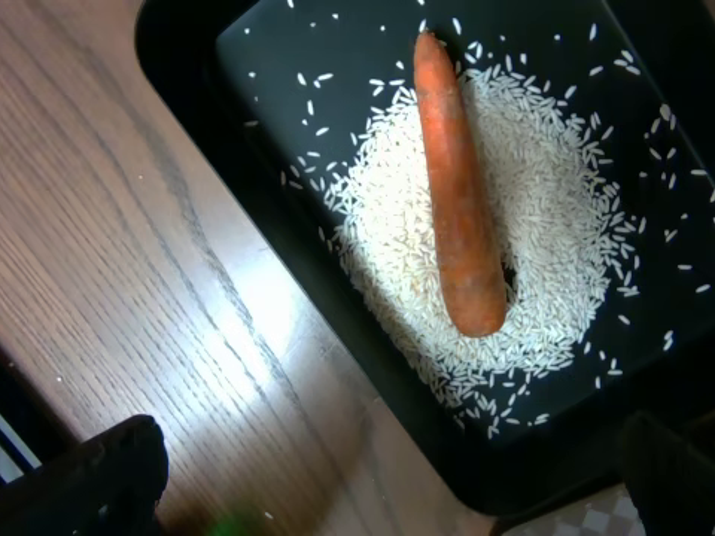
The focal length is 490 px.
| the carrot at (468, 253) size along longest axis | 13 centimeters |
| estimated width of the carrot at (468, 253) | 2 centimeters |
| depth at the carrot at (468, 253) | 21 centimeters |
